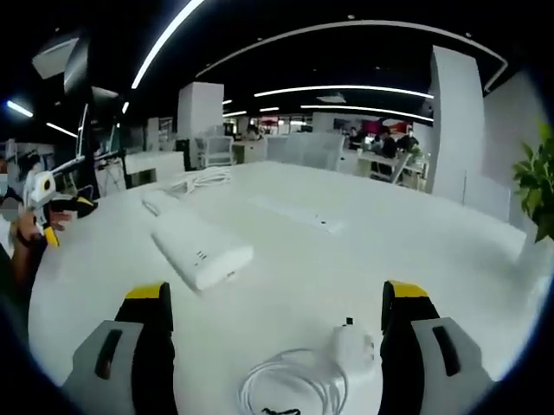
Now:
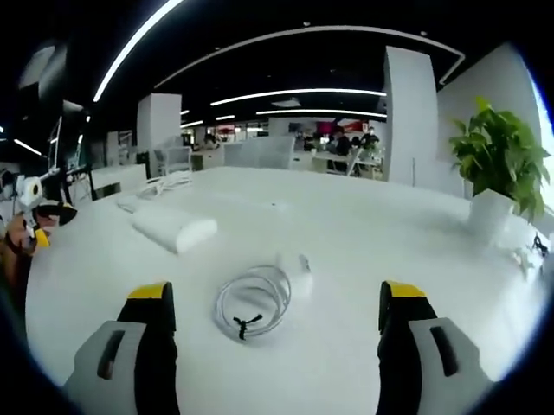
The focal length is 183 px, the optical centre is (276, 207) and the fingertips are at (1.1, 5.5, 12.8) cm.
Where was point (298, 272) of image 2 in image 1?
[360, 364]
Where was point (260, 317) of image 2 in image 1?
[297, 411]
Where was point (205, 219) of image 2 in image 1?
[238, 244]
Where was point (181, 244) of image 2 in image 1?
[203, 278]
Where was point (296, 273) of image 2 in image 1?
[357, 365]
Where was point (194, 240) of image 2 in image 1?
[221, 272]
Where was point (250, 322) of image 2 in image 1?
[282, 414]
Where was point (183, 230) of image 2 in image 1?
[208, 260]
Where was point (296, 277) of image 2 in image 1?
[357, 370]
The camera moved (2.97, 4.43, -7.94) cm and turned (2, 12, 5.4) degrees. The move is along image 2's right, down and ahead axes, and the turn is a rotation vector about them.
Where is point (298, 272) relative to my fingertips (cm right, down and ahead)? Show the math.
In image 1: (360, 364)
Lens distortion: too large to triangulate
Depth by eye ≈ 18.7 cm
Right of the camera ≈ 2.3 cm
Down from the camera ≈ 7.1 cm
From the fingertips = (right, down, depth) − fingertips = (2.3, 7.1, 18.7) − (1.1, 5.5, 12.8) = (1.2, 1.6, 5.9) cm
Between the fingers? no
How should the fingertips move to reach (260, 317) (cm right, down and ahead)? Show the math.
In image 1: (297, 411)
Lens distortion: too large to triangulate
Depth by eye ≈ 14.3 cm
Right of the camera ≈ -1.4 cm
Down from the camera ≈ 10.0 cm
From the fingertips = (right, down, depth) − fingertips = (-1.4, 10.0, 14.3) − (1.1, 5.5, 12.8) = (-2.5, 4.5, 1.5) cm
Between the fingers? no
